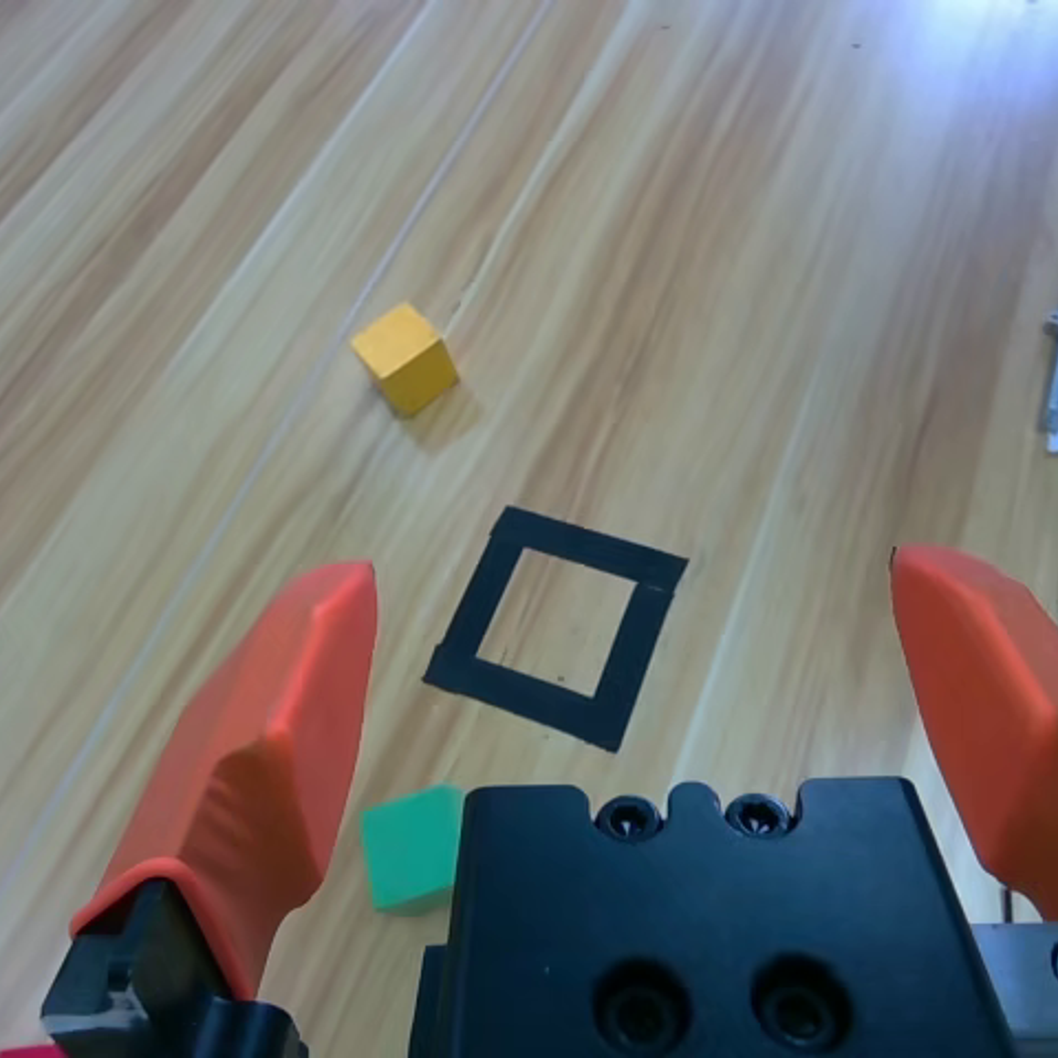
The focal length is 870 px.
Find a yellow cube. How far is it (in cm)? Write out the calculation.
Position in the image: (400, 347)
Endpoints: (379, 318), (434, 398)
Apparent span = √((434 - 379)² + (398 - 318)²) = 97 px
Real span ≈ 5.3 cm
Depth = focal length × real span / apparent span = 870 × 5.3 / 97 = 47.5 cm
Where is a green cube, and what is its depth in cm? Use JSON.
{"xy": [411, 836], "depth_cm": 35.1}
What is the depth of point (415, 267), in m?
0.553
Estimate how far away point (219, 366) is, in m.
0.543
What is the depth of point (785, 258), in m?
0.506
